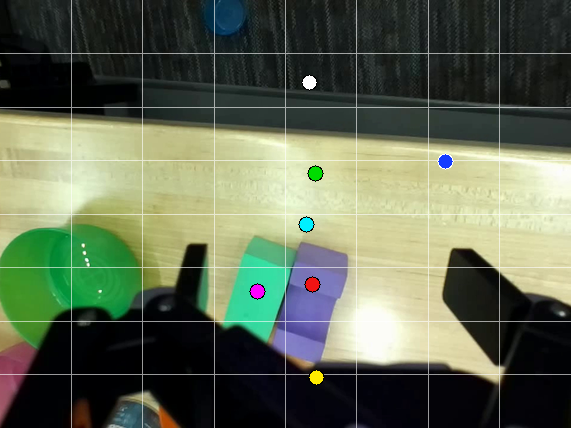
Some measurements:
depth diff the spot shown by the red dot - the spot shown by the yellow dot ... 227 mm
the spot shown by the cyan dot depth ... 335 mm
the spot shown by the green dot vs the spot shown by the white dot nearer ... the spot shown by the green dot
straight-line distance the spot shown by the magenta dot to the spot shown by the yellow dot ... 234 mm
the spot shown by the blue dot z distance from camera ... 305 mm
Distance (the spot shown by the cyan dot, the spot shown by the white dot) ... 993 mm
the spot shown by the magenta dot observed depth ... 312 mm
